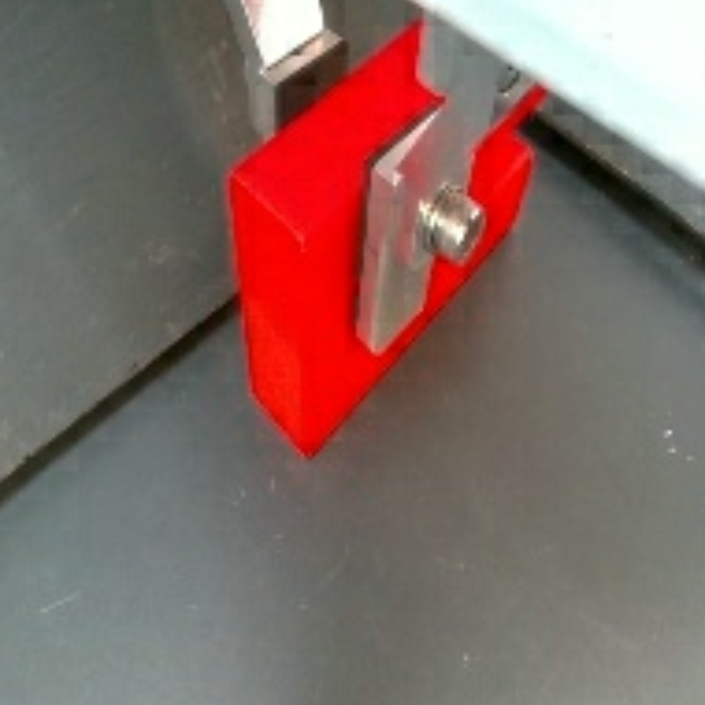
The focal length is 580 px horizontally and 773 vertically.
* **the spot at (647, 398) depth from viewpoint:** 7.0 inches
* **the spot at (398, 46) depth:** 5.9 inches
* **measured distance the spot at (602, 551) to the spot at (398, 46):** 4.3 inches
